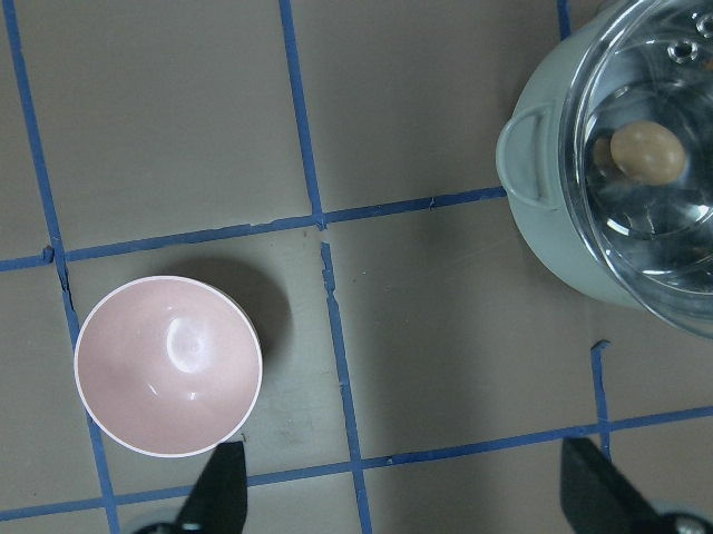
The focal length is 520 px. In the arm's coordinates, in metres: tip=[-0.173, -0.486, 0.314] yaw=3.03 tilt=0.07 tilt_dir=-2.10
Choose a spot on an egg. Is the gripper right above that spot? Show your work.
Egg: pixel (650, 155)
Where the gripper would land: (366, 312)
Offset right in the image ~ 0.215 m
Offset up in the image ~ 0.127 m
Image right, in the arm's axes = (cos(yaw), sin(yaw)) = (cos(3.03), sin(3.03)) = (-0.994, 0.111)
Image up, in the arm's axes = (-sin(yaw), cos(yaw)) = (-0.111, -0.994)
Move = offset right * image right + offset up * image up = 0.215 * (-0.994, 0.111) + 0.127 * (-0.111, -0.994) = (-0.228, -0.102) m
New position = tip + move = (-0.173, -0.486) + (-0.228, -0.102) = (-0.401, -0.588) m
Length of the move = sqrt((-0.228)**2 + (-0.102)**2) = 0.250 m
Lined up (within 0.02 m)? 0.250 >= 0.02, so no
